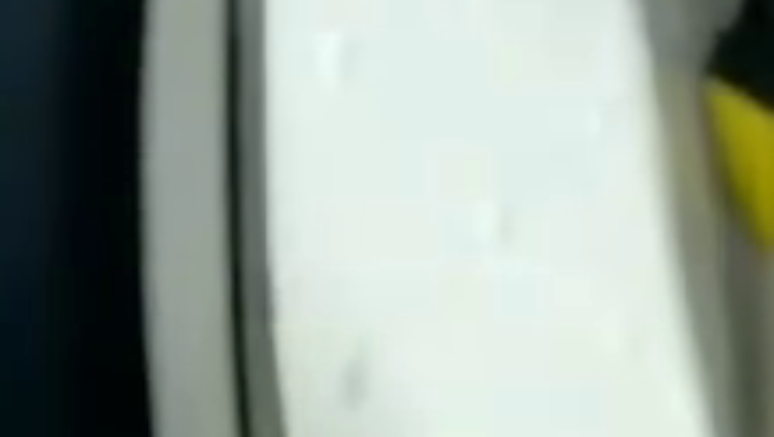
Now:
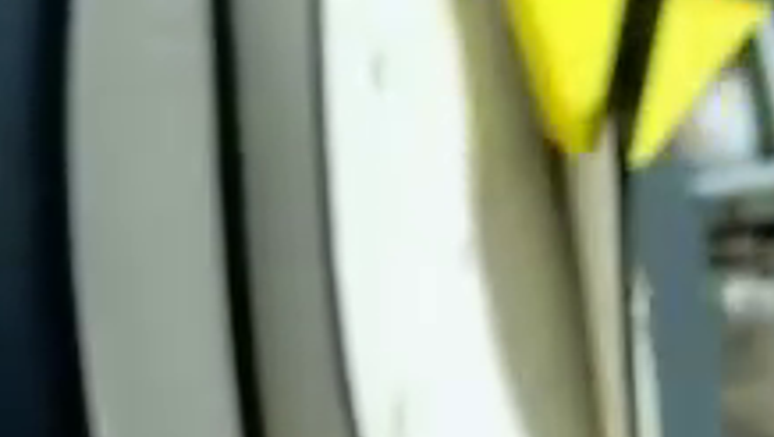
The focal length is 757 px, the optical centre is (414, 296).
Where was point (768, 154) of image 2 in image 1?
out of view
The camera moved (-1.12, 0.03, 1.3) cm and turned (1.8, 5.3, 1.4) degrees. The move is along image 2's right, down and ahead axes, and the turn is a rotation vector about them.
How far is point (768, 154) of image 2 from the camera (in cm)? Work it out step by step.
Match in image 1: out of view, so can't triangulate
Depth by eye ~ 247.0 cm
